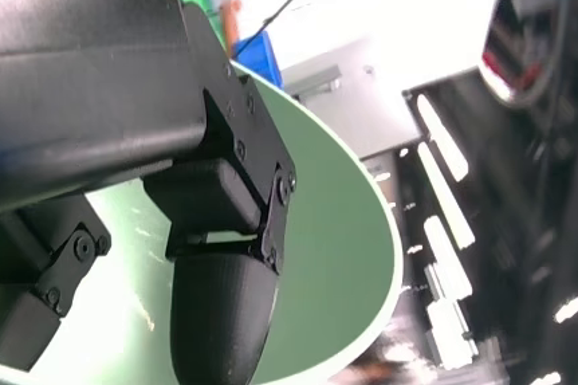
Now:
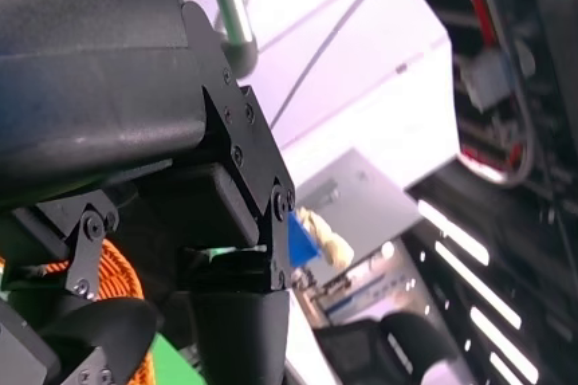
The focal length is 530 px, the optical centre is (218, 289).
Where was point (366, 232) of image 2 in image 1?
[360, 134]
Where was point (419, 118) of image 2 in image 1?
[450, 15]
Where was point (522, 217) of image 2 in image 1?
[512, 142]
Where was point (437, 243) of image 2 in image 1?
[422, 144]
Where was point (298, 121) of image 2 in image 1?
out of view
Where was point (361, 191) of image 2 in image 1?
[363, 87]
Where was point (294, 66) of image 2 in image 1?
out of view
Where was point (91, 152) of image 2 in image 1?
on the gripper
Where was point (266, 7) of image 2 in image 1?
out of view
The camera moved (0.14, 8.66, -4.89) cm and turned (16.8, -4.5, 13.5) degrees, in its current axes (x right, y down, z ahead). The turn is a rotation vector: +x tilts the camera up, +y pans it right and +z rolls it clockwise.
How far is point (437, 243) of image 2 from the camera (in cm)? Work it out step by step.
Same point in image 1: (422, 144)
Lens distortion: small
With the camera's turn undone = (422, 144) rotated by (-16.8, 4.5, -13.5) degrees = (439, 252)
Disparity in y = 252 - 243 = 9 px, too small to triangulate
Depth ~ 531.1 cm
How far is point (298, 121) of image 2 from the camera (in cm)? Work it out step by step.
Same point in image 1: out of view, so can't triangulate
Depth ~ 205.2 cm
